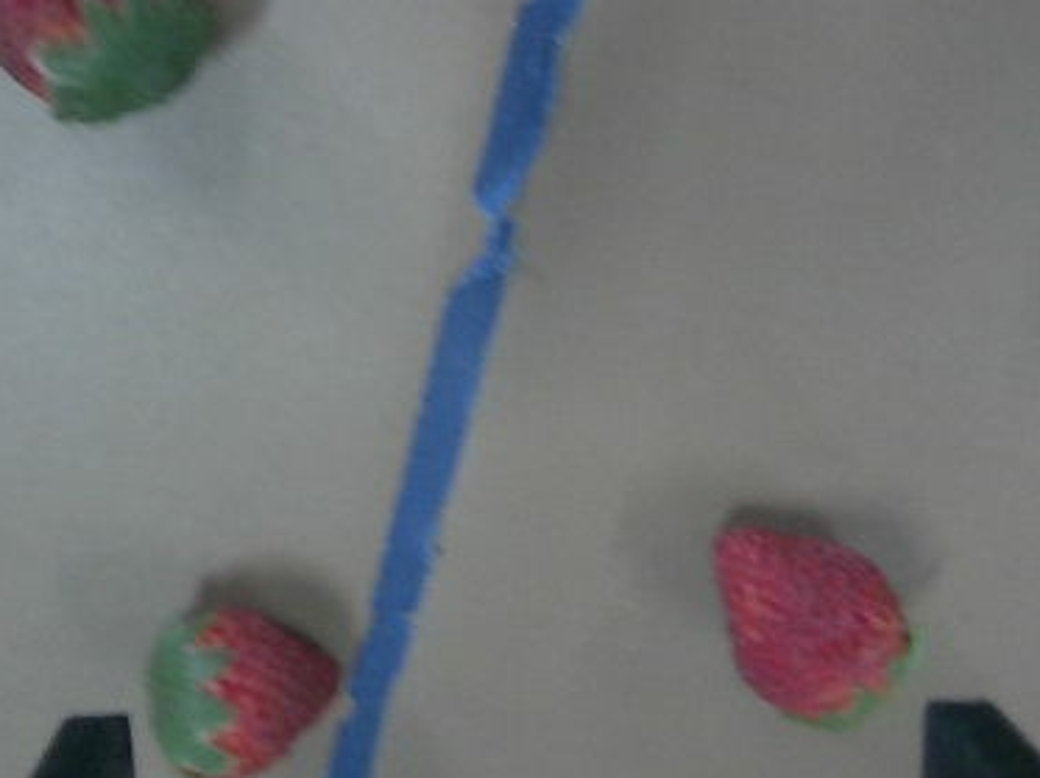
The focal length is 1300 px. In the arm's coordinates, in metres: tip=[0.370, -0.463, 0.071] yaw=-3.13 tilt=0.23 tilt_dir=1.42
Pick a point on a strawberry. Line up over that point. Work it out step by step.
Strawberry: pixel (93, 15)
Going straight down, the gripper lands at: (507, 449)
Error right in the image ≈ -0.058 m
Error up in the image ≈ 0.084 m
Image right, in the arm's axes = (cos(yaw), sin(yaw)) = (cos(-3.13), sin(-3.13)) = (-1.000, -0.012)
Image up, in the arm's axes = (-sin(yaw), cos(yaw)) = (0.012, -1.000)
Move = error right × image right + error up × image up = -0.058 × (-1.000, -0.012) + 0.084 × (0.012, -1.000) = (0.059, -0.083) m
New position = tip + move = (0.370, -0.463) + (0.059, -0.083) = (0.429, -0.546) m
Distance to move = √(0.059² + (-0.083)²) = 0.102 m
Lined up before moving (within 0.02 m)? 0.102 ≥ 0.02, so no
